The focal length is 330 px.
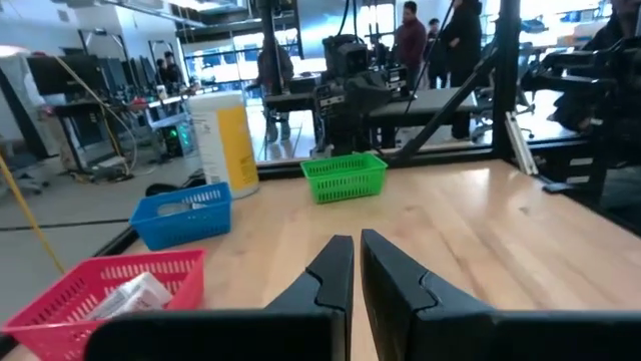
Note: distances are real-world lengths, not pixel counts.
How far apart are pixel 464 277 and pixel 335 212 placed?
250 mm

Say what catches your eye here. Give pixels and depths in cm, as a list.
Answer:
- white tube (135, 295): 32.2 cm

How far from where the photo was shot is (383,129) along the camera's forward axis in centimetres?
114.7

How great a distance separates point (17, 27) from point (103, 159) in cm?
164.6

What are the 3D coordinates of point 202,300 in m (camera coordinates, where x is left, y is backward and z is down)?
(0.142, -0.380, 0.137)

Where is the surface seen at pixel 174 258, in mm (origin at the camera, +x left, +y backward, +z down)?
(175, -381, 87)

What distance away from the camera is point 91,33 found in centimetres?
400.7

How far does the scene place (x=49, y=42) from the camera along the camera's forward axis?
12.511 feet

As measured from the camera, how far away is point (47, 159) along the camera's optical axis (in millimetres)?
4408

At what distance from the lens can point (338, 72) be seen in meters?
0.607

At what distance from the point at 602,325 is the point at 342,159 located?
66.4cm

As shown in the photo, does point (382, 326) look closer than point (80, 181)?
Yes

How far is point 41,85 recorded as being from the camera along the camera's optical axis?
11.052 feet

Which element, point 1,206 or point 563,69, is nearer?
point 563,69

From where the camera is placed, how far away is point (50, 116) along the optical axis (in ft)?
11.928

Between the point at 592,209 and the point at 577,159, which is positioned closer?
the point at 592,209

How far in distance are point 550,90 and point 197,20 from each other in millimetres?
4397

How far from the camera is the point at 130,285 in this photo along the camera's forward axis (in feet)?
1.105
